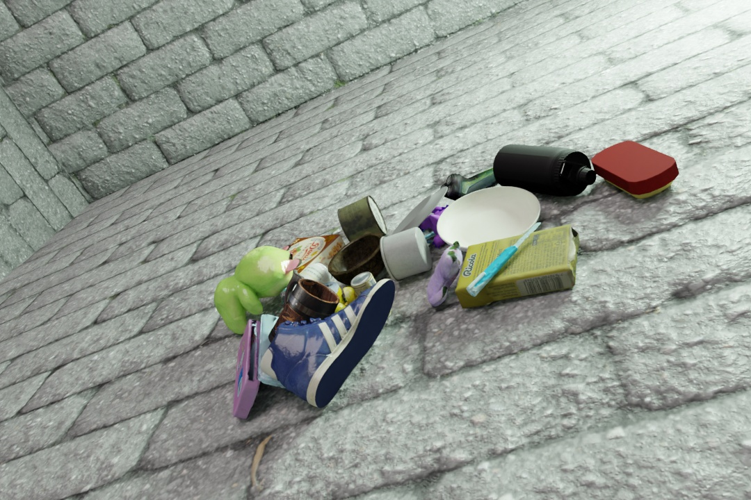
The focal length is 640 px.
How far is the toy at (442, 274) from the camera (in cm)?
100.9
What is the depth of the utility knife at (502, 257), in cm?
94.2
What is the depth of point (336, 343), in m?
0.93
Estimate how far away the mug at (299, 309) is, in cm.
104.7
